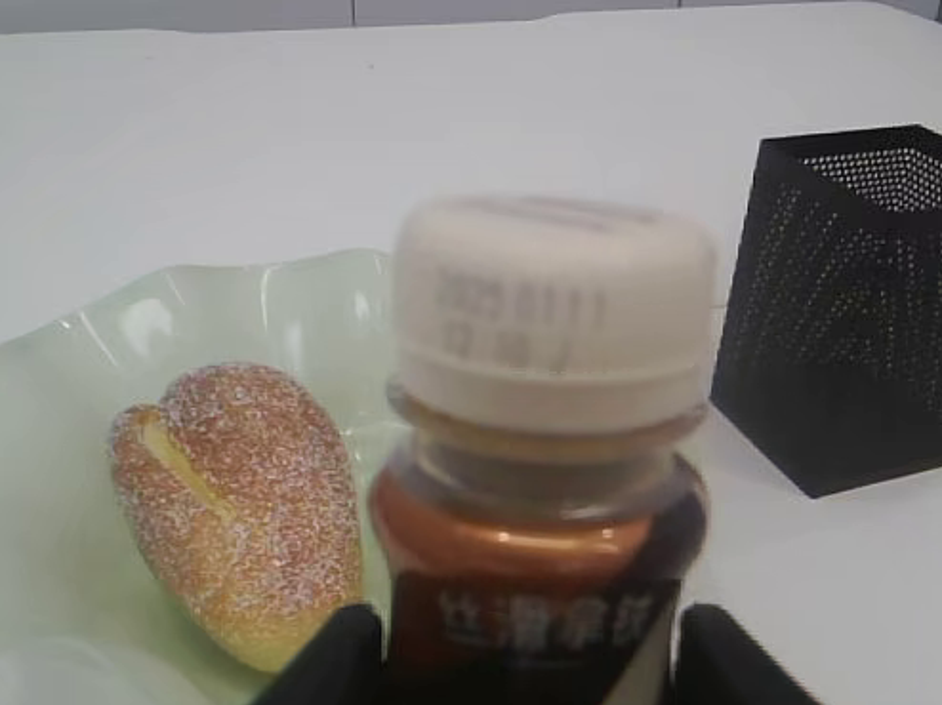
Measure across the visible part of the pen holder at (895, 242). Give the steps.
Real size ≈ 13.8 cm
Edges: (792, 478), (928, 131)
Apparent size = √((928 - 792)² + (478 - 131)²) = 373 px
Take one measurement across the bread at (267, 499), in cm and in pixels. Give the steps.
Real size ≈ 5.7 cm
Edges: (154, 569), (345, 452)
Apparent size = √((345 - 154)² + (569 - 452)²) = 224 px
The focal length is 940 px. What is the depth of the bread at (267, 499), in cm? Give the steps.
Depth = focal length × real size / apparent size = 940 × 5.7 / 224 = 23.9 cm
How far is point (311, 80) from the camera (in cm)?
73.9
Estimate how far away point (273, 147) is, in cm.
61.3
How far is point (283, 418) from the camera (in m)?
0.255
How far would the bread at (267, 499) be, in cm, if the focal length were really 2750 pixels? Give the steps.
Depth = focal length × real size / apparent size = 2750 × 5.7 / 224 = 70.0 cm
